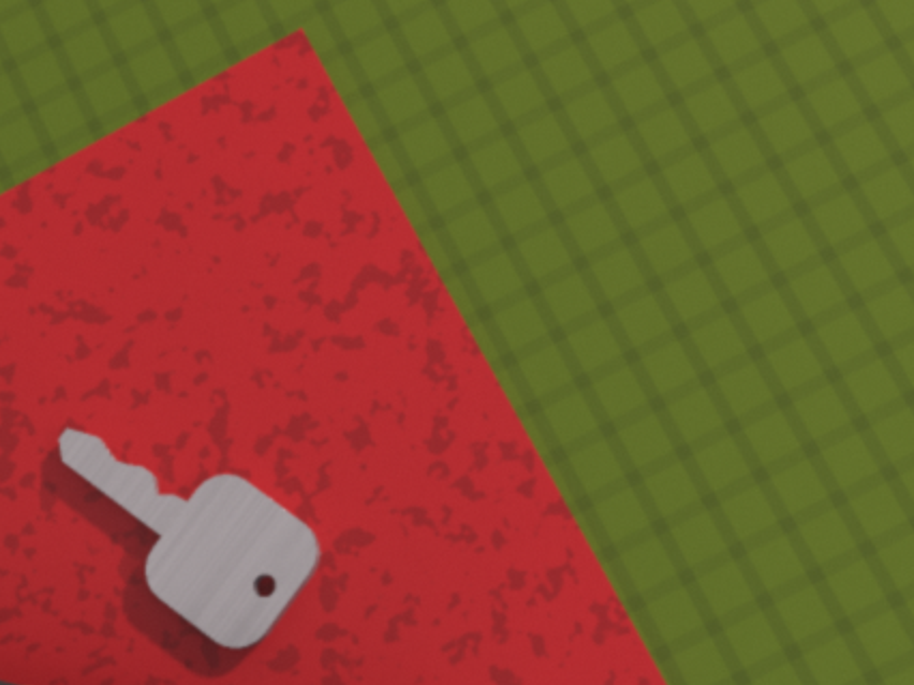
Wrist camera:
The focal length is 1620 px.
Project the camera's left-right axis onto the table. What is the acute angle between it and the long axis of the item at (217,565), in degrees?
37 degrees

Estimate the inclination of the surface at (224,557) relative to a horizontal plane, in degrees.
0 degrees

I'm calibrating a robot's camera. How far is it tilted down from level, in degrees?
74 degrees

